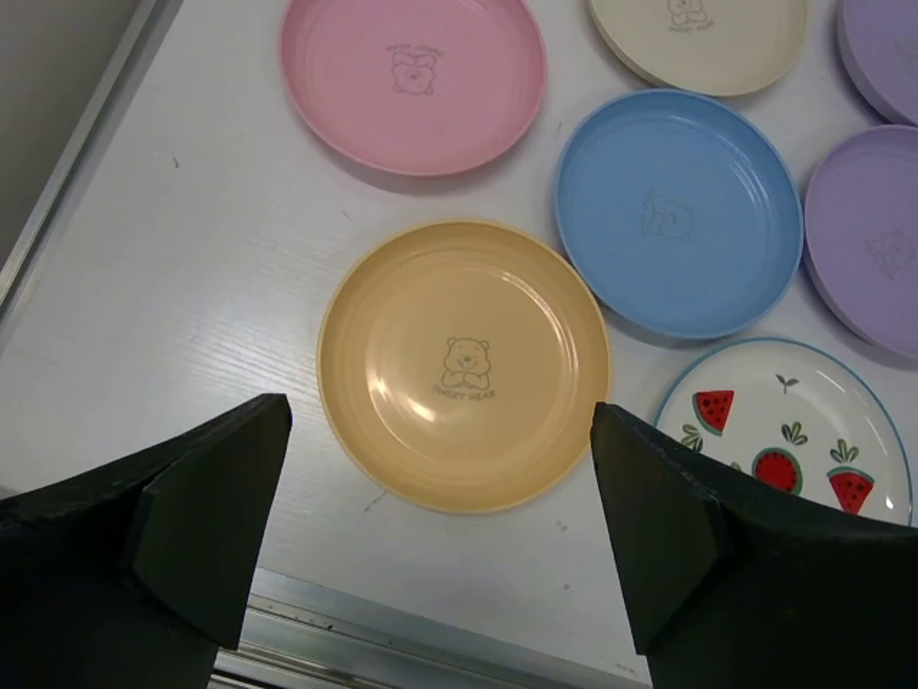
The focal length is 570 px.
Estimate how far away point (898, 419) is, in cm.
43.9
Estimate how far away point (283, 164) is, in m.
0.410
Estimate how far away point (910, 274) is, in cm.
46.3
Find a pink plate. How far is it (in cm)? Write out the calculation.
Pixel: (419, 86)
Edges: (287, 88), (544, 88)
Size in pixels = 544 - 287 = 257 px
Actual size: about 19.1 cm
Depth = focal length * actual size / size in pixels = 570 * 19.1 / 257 = 42.4 cm
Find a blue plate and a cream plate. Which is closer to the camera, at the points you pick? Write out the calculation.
Blue plate: at (680, 218), depth: about 44.1 cm
Cream plate: at (466, 366), depth: about 39.5 cm
Compare the depths: 39.5 < 44.1
Closer to the camera: cream plate
